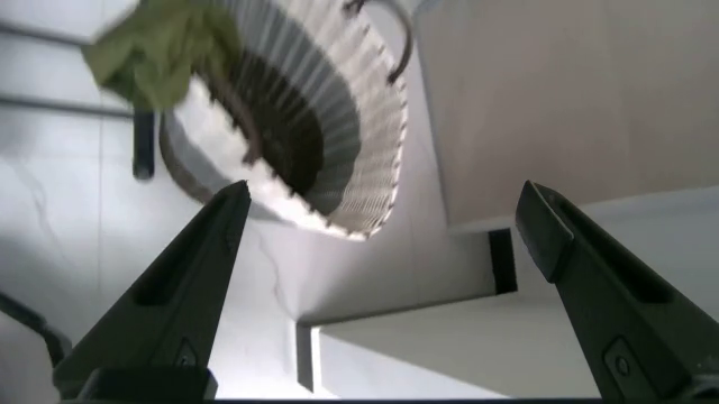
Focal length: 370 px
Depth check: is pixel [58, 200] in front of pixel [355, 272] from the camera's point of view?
yep
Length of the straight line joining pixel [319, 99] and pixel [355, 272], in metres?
0.488 meters
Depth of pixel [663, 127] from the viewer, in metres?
0.802 meters
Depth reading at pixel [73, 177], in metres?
0.714 meters
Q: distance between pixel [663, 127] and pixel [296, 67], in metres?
0.822 meters
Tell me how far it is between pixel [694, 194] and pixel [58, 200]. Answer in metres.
1.316 meters
